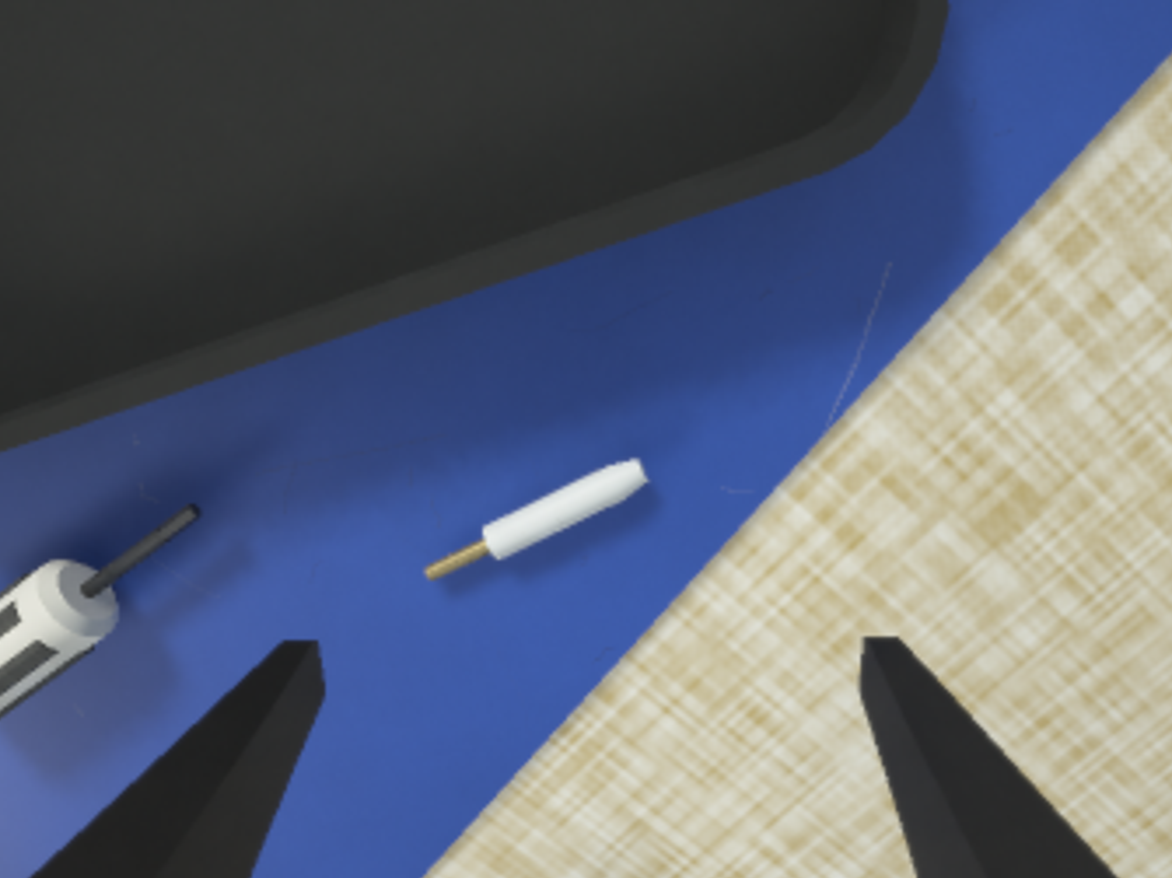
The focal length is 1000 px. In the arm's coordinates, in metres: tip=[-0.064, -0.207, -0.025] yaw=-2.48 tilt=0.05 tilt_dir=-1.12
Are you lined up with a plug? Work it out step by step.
Plug: pixel (547, 515)
Where the gripper would land: (598, 503)
Offset right in the picture ≈ -0.012 m
Offset up in the picture ≈ -0.004 m
Picture right, in the arm's axes = (cos(yaw), sin(yaw)) = (cos(-2.48), sin(-2.48)) = (-0.789, -0.614)
Picture up, in the arm's axes = (-sin(yaw), cos(yaw)) = (0.614, -0.789)
Move = offset right × picture right + offset up × picture up = -0.012 × (-0.789, -0.614) + (-0.004) × (0.614, -0.789) = (0.007, 0.011) m
New position = tip + move = (-0.064, -0.207) + (0.007, 0.011) = (-0.057, -0.196) m
Distance to move = √(0.007² + 0.011²) = 0.013 m
Lined up (within 0.02 m)? 0.013 < 0.02, so yes
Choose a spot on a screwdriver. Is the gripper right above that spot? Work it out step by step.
Screwdriver: pixel (22, 638)
Where the gripper would land: (598, 503)
Offset right in the picture ≈ -0.132 m
Offset up in the picture ≈ -0.026 m
Picture right, in the arm's axes = (cos(yaw), sin(yaw)) = (cos(-2.48), sin(-2.48)) = (-0.789, -0.614)
Picture up, in the arm's axes = (-sin(yaw), cos(yaw)) = (0.614, -0.789)
Move = offset right × picture right + offset up × picture up = -0.132 × (-0.789, -0.614) + (-0.026) × (0.614, -0.789) = (0.088, 0.102) m
New position = tip + move = (-0.064, -0.207) + (0.088, 0.102) = (0.024, -0.105) m
Distance to move = √(0.088² + 0.102²) = 0.135 m
Lined up (within 0.02 m)? 0.135 ≥ 0.02, so no
